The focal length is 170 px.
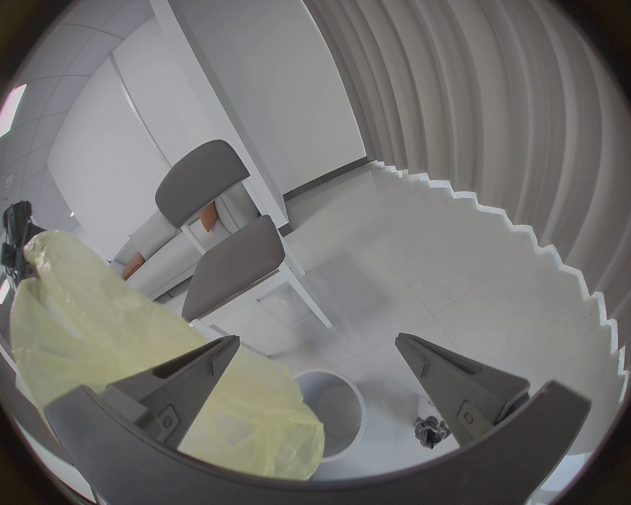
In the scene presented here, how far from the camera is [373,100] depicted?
44.48 inches

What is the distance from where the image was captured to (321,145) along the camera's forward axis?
1.663m

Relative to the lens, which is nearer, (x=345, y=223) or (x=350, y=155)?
(x=345, y=223)

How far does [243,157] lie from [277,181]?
82.8 cm

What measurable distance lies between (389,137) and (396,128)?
184 mm

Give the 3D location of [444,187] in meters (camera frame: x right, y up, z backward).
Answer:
(0.964, 0.488, -1.028)

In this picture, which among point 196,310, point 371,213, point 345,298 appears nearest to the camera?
point 196,310

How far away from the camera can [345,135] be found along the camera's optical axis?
1.649 meters

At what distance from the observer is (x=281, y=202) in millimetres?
1561

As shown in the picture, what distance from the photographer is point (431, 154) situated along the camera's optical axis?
94.7cm

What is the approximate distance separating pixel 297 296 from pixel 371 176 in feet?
4.590

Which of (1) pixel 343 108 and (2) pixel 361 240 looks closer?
(2) pixel 361 240

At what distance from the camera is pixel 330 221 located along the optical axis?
1.283 metres

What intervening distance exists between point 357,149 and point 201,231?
5.980ft

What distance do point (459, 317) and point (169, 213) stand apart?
3.932ft

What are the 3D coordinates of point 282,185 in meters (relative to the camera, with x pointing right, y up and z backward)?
(-0.374, 0.763, -1.848)

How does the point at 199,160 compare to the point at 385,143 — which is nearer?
the point at 199,160

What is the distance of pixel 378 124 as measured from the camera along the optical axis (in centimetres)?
129.9

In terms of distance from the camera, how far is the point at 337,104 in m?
1.427

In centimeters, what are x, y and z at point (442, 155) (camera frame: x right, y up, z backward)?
(87.7, 66.5, -89.5)

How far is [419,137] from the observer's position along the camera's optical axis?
100.5cm

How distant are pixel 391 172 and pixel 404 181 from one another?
27.9 centimetres

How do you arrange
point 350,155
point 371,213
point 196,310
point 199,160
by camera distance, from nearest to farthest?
1. point 196,310
2. point 199,160
3. point 371,213
4. point 350,155
